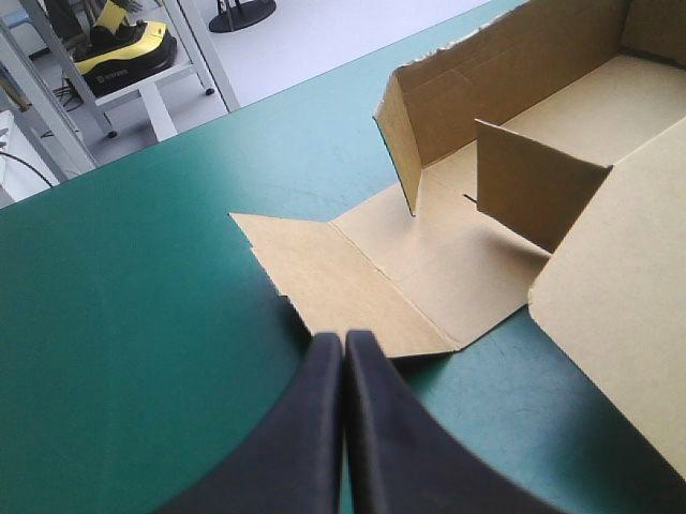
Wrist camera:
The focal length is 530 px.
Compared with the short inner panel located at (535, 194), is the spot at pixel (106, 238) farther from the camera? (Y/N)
Y
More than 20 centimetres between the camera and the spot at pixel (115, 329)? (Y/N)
Y
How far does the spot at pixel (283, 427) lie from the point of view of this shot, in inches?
3.1 inches
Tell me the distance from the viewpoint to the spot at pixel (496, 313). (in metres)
0.352 metres
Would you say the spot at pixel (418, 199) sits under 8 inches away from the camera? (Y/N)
N
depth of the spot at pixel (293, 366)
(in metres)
0.358 metres
